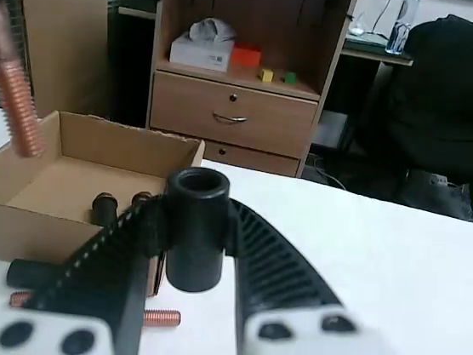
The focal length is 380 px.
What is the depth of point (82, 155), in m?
0.424
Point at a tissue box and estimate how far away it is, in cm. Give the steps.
Location: (205, 54)
Opposite edges: (171, 47), (230, 56)
Size in pixels = sqrt((230 - 171)^2 + (56 - 47)^2) = 60 px
Physical size: about 21.3 cm
Depth = focal length * physical size / size in pixels = 380 * 21.3 / 60 = 134.9 cm
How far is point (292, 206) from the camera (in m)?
0.407
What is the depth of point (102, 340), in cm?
7.3
